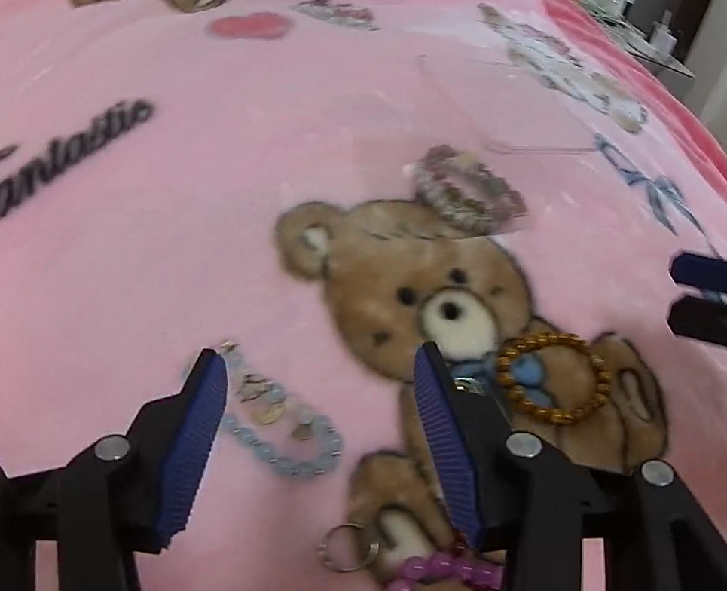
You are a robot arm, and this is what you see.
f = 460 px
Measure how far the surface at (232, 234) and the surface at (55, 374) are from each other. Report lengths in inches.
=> Roughly 4.5 inches.
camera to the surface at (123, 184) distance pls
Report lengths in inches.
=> Around 9.0 inches.
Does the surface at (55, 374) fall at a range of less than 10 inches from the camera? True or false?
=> True.
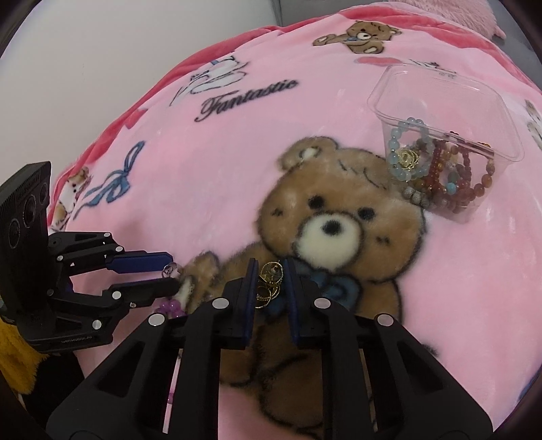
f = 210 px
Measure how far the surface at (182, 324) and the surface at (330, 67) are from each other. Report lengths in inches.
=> Roughly 14.1 inches.
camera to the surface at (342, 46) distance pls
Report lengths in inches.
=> Around 12.0 inches.
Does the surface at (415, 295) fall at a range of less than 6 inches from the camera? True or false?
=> True.
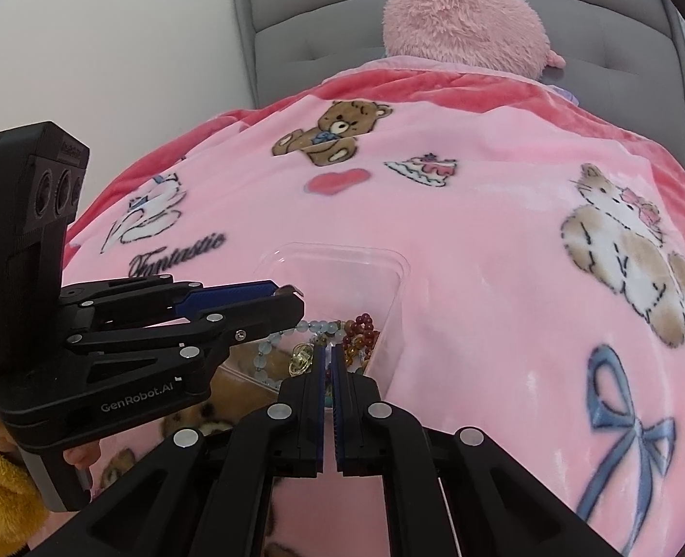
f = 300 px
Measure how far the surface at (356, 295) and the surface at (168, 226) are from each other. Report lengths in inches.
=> Roughly 12.4 inches.
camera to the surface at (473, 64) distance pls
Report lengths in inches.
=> Around 19.0 inches.
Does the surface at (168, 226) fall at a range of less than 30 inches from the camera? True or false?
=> True.
